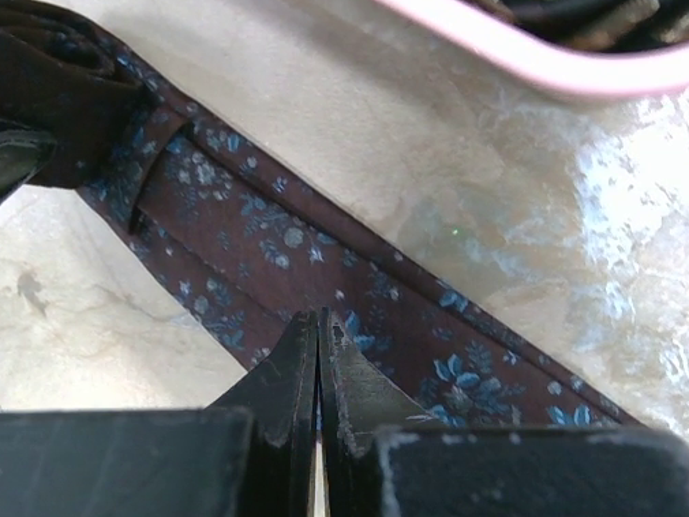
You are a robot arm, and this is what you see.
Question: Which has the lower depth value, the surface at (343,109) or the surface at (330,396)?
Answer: The surface at (330,396), it seems.

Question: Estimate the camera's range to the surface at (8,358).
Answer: Looks like 0.255 metres.

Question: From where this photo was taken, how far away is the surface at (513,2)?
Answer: Somewhere near 0.093 metres.

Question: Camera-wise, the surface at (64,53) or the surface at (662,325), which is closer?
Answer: The surface at (662,325) is nearer.

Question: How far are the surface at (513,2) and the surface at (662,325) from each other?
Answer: About 0.103 metres.

